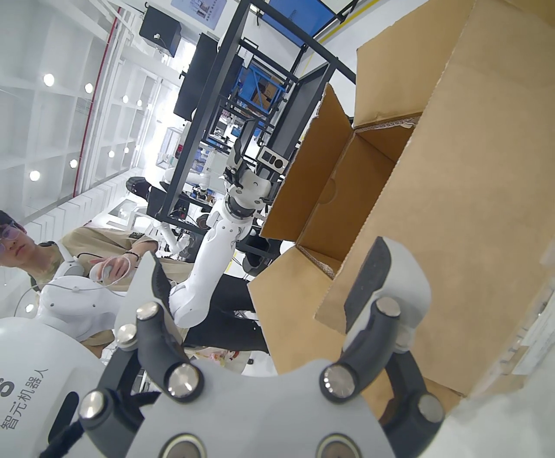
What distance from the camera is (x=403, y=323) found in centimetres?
7.6

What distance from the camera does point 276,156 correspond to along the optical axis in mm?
428

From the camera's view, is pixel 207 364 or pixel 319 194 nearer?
pixel 207 364

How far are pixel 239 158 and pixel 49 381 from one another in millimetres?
401

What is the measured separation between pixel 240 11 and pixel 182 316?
94.1cm

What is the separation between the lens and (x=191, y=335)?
90.3 cm

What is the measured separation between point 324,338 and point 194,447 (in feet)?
0.640

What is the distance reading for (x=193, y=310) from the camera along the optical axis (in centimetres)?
54.5

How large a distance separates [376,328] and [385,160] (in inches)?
15.19

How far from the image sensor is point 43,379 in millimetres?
246

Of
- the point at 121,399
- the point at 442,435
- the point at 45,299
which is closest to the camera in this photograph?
the point at 121,399

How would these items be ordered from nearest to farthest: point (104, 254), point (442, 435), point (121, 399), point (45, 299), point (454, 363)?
point (121, 399) → point (454, 363) → point (442, 435) → point (45, 299) → point (104, 254)

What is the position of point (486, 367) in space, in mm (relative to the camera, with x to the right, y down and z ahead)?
(142, 89, 125)

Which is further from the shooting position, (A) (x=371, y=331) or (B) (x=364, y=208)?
(B) (x=364, y=208)

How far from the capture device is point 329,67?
2.372 ft

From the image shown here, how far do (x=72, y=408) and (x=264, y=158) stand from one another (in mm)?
481

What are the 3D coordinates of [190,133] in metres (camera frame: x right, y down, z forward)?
(-0.292, -0.354, 0.749)

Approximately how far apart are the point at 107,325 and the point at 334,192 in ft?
1.803

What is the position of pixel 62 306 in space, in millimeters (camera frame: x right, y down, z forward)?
(-384, 139, 372)

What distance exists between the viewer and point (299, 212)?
364 mm

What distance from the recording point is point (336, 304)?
159mm

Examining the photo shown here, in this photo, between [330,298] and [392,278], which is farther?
[330,298]

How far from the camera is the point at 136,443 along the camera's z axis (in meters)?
0.046
